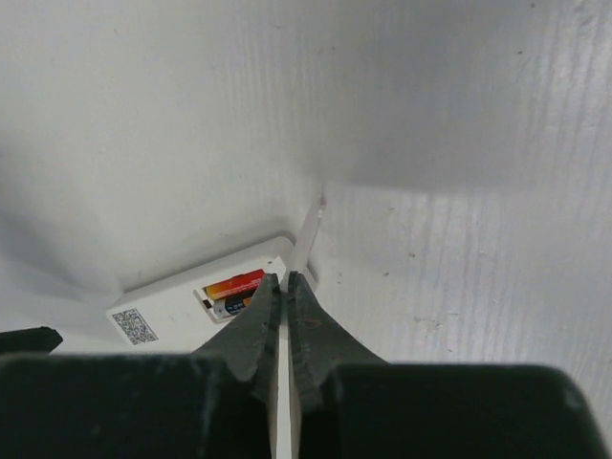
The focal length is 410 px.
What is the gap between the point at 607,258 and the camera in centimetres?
15.9

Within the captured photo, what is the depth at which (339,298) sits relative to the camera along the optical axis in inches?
8.48

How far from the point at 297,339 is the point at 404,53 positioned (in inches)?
4.48

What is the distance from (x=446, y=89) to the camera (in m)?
0.151

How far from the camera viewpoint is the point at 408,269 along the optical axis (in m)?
0.192

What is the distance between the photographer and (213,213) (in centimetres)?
22.0

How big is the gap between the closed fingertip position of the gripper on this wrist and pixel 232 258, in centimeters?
8.0

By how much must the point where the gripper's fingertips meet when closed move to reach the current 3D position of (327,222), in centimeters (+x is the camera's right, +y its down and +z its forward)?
(1.7, -2.3, 4.7)

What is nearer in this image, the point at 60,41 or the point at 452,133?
the point at 452,133

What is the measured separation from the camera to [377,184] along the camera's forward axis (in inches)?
7.02

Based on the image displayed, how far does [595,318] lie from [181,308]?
0.203 metres

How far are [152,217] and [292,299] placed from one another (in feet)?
0.504

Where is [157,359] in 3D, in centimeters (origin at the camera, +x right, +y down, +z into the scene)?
(-1.2, 1.0, 3.3)

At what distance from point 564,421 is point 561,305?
0.552ft

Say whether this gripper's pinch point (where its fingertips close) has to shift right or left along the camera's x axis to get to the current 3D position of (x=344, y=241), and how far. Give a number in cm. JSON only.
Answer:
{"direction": "right", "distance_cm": 2.5}

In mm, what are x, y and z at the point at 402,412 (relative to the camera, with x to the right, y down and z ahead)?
(7, 14, 31)

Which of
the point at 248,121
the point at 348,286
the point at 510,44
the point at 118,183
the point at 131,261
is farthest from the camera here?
the point at 131,261

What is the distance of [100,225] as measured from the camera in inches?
10.19

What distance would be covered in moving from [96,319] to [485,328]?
0.277 meters

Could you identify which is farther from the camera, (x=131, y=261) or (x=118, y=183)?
(x=131, y=261)

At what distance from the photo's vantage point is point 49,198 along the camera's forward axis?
0.869 feet

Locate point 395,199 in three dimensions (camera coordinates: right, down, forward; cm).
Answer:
(3.8, -1.3, 17.8)

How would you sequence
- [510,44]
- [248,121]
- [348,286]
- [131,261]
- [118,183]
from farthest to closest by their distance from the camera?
[131,261] > [118,183] > [348,286] > [248,121] > [510,44]

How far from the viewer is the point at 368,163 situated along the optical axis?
0.175 meters

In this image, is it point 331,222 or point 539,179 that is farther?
point 331,222

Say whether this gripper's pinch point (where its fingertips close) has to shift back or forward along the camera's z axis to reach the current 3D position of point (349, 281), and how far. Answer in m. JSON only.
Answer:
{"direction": "forward", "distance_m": 0.059}

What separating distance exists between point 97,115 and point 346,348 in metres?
0.199
